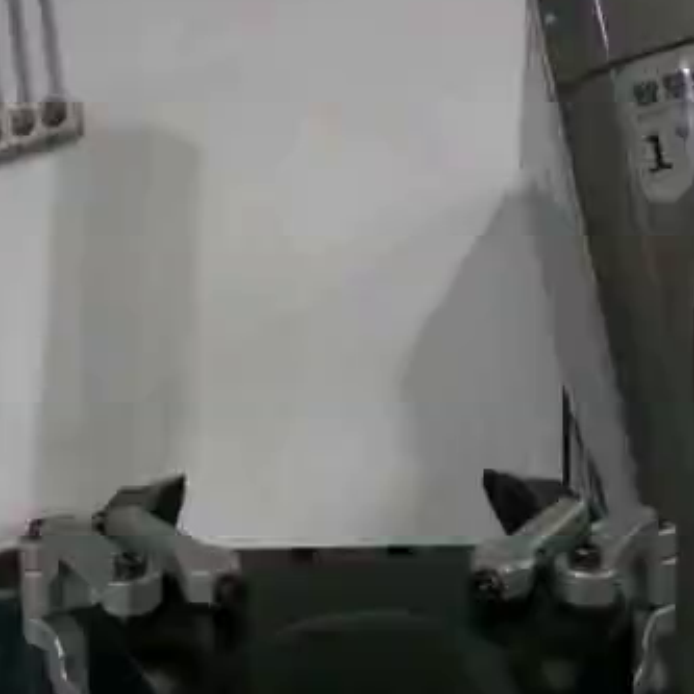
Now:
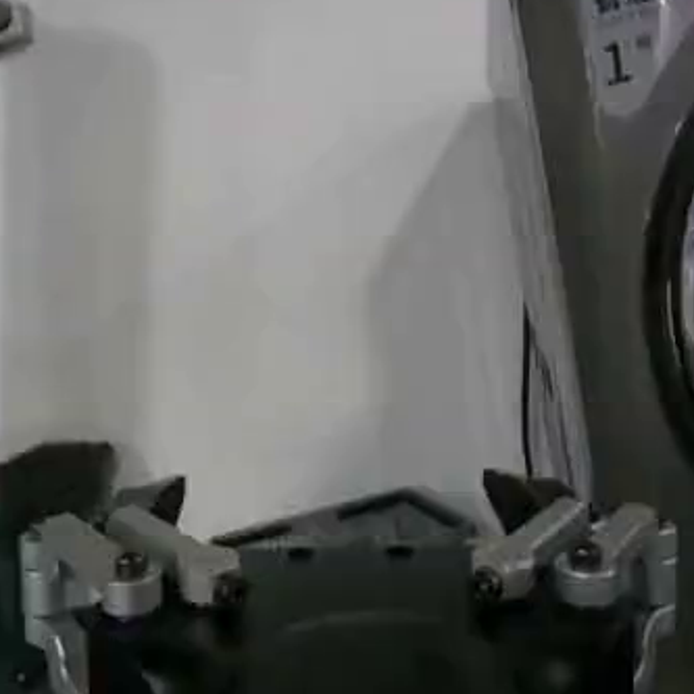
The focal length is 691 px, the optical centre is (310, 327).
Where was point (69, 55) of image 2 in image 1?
[118, 146]
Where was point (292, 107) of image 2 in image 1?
[330, 195]
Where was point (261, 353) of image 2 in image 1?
[296, 434]
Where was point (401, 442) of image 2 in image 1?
[438, 528]
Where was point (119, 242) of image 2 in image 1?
[159, 323]
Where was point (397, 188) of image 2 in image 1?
[431, 272]
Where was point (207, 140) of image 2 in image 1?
[247, 226]
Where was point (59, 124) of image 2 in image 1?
[106, 210]
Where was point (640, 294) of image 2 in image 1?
[692, 374]
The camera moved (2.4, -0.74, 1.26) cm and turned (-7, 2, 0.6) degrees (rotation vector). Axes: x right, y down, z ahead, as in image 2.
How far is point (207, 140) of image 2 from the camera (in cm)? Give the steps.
Match in image 1: (247, 226)
Lens distortion: small
Without the rotation = (247, 226) rotated by (7, -2, -0.6) degrees = (219, 138)
Parallax in x = 219 - 207 = 12 px
Pixels from centre = 219 - 310 = -91 px
Depth = (focal length × move right - pixels from centre × move ahead) / parallax = (691 × 2.4 - (-91) × 1.26) / 12 = (1658.4 - (-114.66)) / 12 = 1773.06 / 12 = 147.8 cm
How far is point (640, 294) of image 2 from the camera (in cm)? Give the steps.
Match in image 1: (692, 374)
Lens distortion: small
Without the rotation = (692, 374) rotated by (7, -2, -0.6) degrees = (661, 286)
Parallax in x = 661 - 640 = 21 px
Pixels from centre = 661 - 310 = 351 px
Depth = (focal length × move right - pixels from centre × move ahead) / parallax = (691 × 2.4 - 351 × 1.26) / 21 = (1658.4 - 442.26) / 21 = 1216.14 / 21 = 57.9 cm
